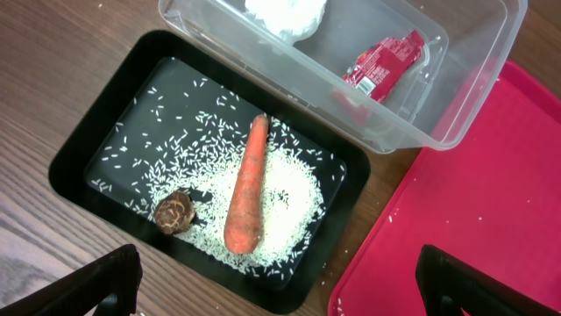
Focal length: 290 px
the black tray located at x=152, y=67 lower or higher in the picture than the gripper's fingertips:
higher
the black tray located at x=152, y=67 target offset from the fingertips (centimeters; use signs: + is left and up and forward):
14.0, 2.6, 25.1
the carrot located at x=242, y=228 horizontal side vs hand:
left
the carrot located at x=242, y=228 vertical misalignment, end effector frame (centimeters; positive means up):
-10.9
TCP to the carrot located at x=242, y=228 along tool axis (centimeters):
14.7
